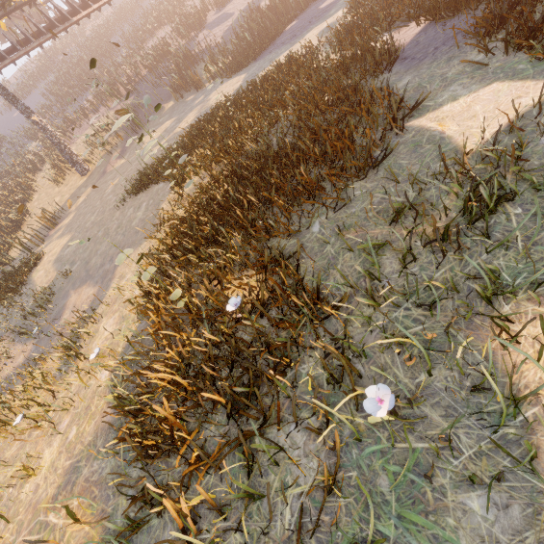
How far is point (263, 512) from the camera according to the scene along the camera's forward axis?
7.53ft

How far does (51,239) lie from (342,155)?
16685 millimetres

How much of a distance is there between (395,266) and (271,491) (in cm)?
222

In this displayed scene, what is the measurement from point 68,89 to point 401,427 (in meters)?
49.4

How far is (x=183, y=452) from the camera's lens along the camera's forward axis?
3054 mm

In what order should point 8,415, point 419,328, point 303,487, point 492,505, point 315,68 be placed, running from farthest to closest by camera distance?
1. point 315,68
2. point 8,415
3. point 419,328
4. point 303,487
5. point 492,505

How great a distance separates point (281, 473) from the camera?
2.40m

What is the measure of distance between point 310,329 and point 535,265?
193 cm

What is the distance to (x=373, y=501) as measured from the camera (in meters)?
1.96

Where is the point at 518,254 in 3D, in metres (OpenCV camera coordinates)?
(1.97, -0.14, 2.38)

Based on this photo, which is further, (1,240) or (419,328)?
(1,240)

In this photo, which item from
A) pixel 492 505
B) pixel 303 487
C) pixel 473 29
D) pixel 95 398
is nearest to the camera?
pixel 492 505

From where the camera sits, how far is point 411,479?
191 centimetres

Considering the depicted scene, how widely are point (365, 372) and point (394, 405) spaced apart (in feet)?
1.45

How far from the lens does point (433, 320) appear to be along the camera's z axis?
8.02 feet

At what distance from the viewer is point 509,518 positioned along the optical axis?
1.58 m

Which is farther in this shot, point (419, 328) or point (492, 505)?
point (419, 328)

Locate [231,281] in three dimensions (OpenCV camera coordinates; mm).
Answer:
(-574, 142, 4468)

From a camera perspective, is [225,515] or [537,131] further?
[537,131]

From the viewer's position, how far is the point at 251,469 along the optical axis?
2.50m

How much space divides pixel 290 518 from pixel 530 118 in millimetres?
4374

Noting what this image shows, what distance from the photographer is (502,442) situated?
177 cm

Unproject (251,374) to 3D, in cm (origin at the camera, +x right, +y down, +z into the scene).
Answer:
(-18, 95, 286)
